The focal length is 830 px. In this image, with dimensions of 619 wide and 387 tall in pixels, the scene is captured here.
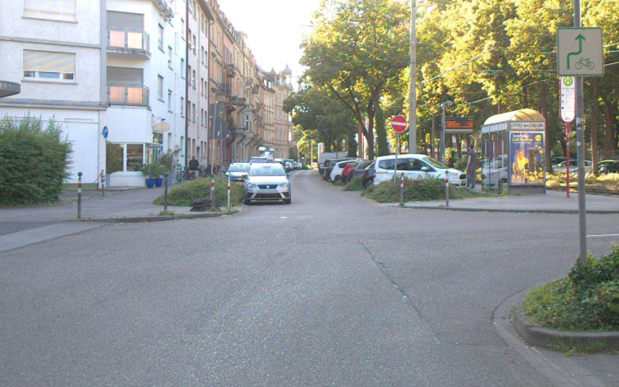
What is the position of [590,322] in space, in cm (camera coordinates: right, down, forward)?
(230, 101, 685)

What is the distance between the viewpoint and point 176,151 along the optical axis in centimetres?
5926

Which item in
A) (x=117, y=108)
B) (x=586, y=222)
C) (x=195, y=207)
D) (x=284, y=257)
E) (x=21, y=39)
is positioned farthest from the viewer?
(x=117, y=108)

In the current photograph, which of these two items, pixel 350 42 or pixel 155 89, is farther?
pixel 350 42

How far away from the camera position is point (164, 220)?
67.1 feet

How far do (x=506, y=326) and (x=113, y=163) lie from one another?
122 ft

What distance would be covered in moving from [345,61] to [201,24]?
26.1m

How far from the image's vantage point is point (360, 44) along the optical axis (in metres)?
49.4

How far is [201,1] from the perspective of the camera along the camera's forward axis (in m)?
70.4

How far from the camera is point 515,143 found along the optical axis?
29774 mm

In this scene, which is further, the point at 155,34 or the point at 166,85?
the point at 166,85

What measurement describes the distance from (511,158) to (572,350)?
78.3 ft

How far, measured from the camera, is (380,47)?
1980 inches

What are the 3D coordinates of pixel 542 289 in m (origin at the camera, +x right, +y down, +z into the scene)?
(2.31, 0.91, 8.27)

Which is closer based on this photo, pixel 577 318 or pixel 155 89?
pixel 577 318

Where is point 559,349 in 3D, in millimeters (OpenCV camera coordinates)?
(2005, 1190, 6712)

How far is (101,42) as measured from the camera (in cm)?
4161

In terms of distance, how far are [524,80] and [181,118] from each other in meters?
24.7

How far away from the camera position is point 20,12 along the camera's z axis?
39.3 metres

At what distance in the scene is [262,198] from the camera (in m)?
30.1

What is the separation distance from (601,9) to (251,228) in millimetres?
25877

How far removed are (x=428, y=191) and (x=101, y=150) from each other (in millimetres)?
19551

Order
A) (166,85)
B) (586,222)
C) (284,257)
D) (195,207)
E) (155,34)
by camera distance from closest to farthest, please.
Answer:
(284,257), (586,222), (195,207), (155,34), (166,85)
